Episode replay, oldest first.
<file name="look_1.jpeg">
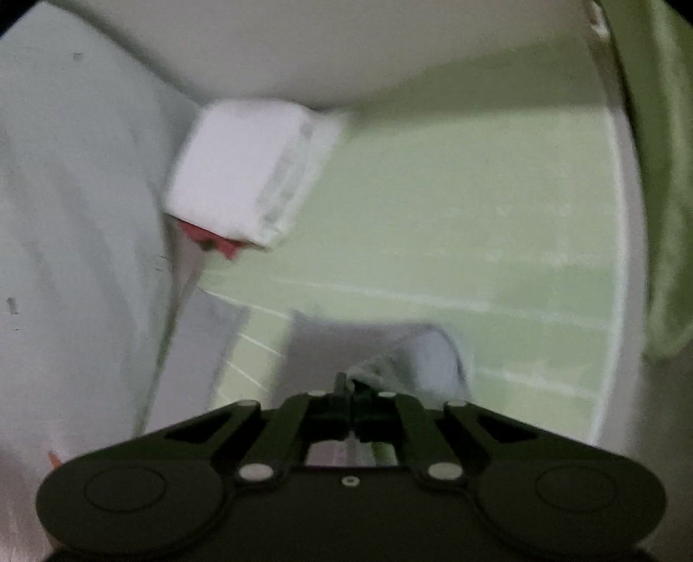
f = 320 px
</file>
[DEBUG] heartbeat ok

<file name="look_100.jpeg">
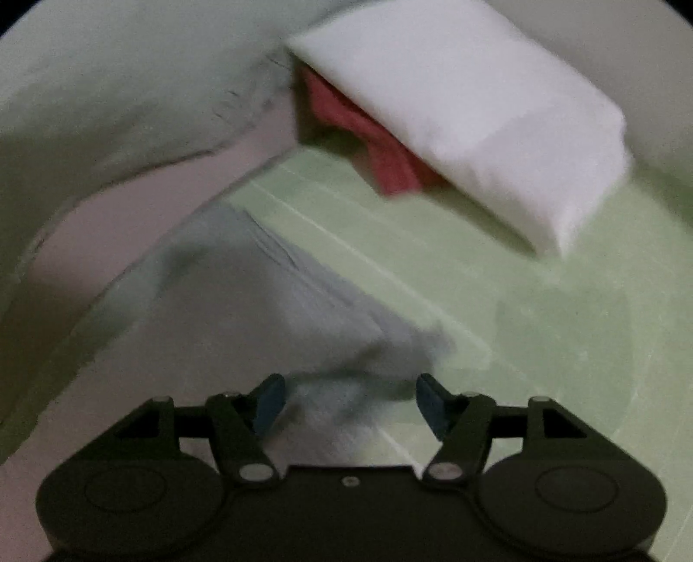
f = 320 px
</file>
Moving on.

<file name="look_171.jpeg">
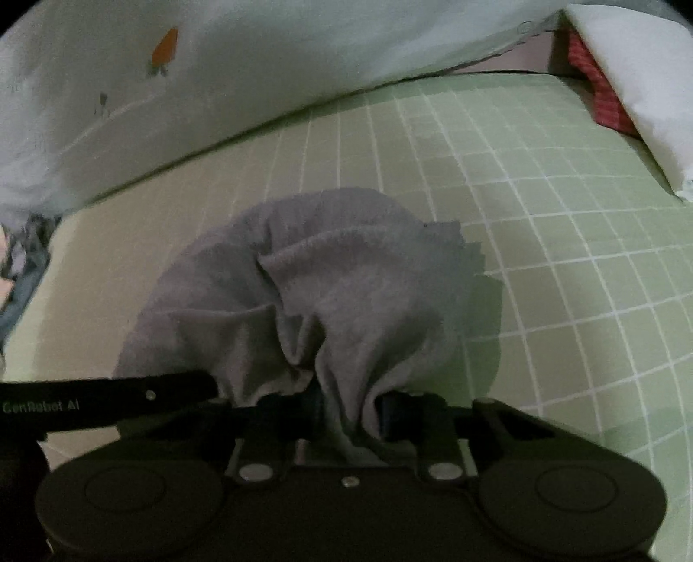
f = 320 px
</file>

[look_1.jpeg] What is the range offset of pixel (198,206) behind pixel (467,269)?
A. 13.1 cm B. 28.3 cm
B
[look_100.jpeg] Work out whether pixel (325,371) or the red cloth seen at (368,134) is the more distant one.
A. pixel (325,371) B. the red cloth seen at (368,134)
B
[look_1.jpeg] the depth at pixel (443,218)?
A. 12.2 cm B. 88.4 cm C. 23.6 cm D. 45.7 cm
C
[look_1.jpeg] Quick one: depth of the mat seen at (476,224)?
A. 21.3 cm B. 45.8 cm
A
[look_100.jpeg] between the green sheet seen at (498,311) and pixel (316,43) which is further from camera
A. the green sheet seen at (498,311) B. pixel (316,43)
B
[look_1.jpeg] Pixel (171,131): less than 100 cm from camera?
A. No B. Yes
B
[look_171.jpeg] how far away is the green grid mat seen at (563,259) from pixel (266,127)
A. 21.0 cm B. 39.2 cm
B
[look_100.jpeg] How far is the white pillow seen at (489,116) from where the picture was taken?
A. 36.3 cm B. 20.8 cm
B
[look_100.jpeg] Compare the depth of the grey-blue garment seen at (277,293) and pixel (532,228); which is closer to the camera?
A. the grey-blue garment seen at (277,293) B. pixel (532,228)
B
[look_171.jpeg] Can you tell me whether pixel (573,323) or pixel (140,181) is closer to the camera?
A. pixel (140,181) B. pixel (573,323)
B
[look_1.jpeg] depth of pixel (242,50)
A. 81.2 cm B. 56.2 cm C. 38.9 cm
C
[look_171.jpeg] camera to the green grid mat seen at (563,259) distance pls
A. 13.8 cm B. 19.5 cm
B
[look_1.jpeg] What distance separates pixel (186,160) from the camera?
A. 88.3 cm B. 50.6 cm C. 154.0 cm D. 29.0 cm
B
